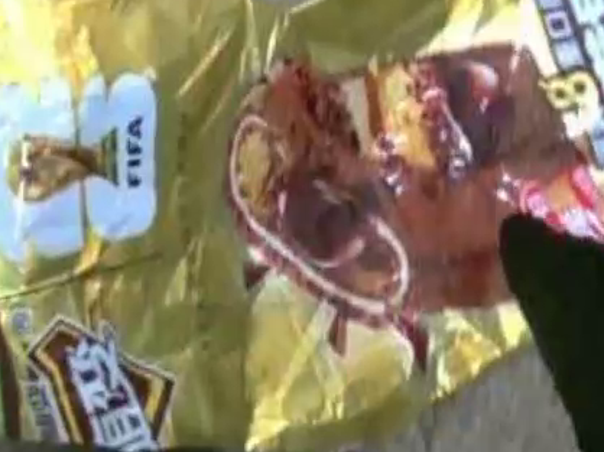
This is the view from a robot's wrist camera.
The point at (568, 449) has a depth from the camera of 0.160 m.
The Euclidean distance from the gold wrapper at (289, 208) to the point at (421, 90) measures 0.038 m.
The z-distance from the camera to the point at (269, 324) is 0.123 m.
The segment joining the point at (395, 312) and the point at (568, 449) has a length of 0.051 m.
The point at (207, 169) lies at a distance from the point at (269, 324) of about 0.023 m.
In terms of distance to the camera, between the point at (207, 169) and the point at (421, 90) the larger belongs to the point at (421, 90).
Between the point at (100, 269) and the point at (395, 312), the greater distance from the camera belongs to the point at (395, 312).
